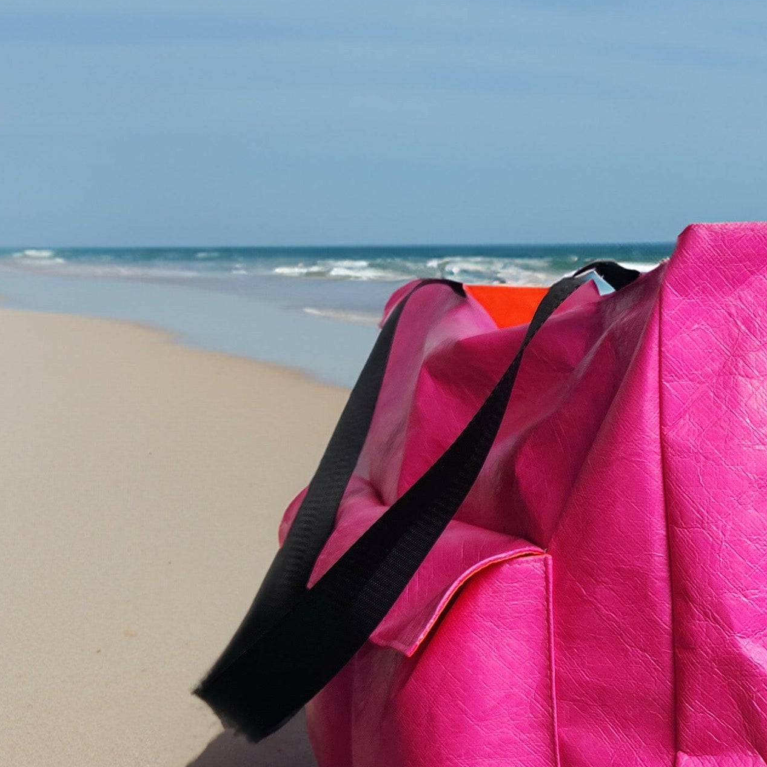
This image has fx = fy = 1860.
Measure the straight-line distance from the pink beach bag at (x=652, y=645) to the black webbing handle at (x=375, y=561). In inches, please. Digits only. 5.3
